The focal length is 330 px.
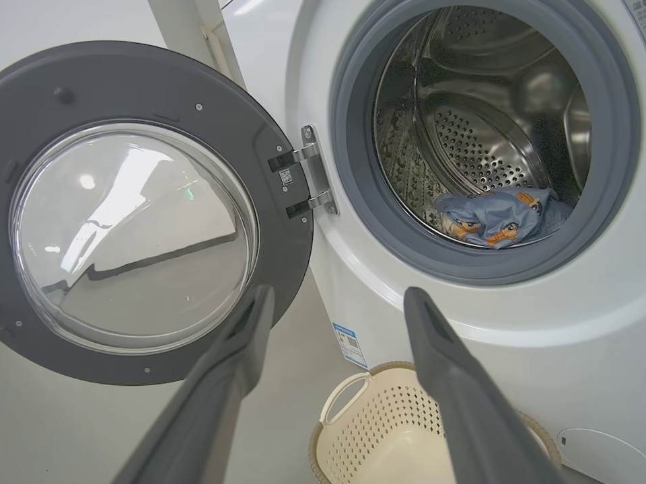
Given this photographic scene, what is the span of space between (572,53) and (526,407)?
39.6cm

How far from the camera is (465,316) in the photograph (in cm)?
43.3

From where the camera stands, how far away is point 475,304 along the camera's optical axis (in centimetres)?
41.5

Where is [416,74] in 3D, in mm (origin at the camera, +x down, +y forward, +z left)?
(-308, 603, -173)

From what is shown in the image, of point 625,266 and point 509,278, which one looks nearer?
point 625,266

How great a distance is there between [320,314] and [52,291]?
2.063ft

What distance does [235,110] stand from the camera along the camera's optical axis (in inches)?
15.98

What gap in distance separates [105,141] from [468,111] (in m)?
0.57

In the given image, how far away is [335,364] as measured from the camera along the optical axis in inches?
28.84

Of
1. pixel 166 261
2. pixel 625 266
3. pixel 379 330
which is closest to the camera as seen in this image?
pixel 625 266

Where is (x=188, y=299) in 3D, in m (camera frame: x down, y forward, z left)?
(0.079, 0.455, 0.183)

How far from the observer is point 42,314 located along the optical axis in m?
0.39

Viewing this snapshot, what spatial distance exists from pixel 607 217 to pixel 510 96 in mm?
357

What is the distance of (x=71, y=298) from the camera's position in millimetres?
396

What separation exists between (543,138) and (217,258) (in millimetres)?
558

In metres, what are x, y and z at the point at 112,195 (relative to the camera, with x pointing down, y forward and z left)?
(-0.053, 0.380, 0.242)

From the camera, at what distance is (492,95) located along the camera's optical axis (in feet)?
1.83

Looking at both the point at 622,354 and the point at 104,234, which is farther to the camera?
the point at 104,234

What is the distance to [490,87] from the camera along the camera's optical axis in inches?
21.78

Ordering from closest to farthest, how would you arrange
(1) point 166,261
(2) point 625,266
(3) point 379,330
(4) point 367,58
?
(2) point 625,266
(4) point 367,58
(1) point 166,261
(3) point 379,330

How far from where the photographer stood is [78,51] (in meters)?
0.34

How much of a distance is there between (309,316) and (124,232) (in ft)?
1.99

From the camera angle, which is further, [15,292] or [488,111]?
[488,111]
